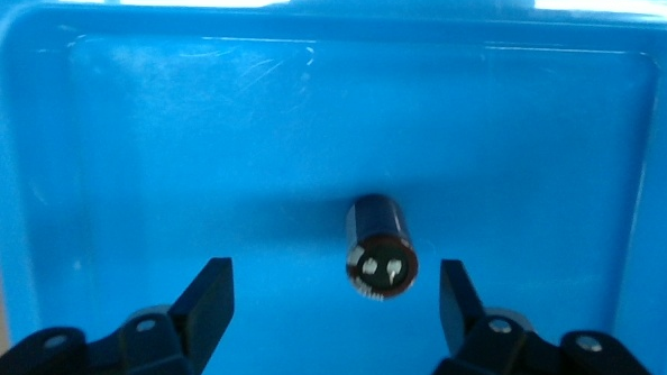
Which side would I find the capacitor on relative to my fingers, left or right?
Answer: Right.
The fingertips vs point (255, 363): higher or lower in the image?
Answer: Higher.
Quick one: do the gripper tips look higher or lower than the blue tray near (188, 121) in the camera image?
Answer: Lower.
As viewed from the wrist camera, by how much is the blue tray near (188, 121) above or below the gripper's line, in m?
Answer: Up 0.060 meters.
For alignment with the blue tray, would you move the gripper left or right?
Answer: Left.
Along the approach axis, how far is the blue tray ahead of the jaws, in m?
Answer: 0.052 meters.
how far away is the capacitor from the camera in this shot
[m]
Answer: 0.176 meters.
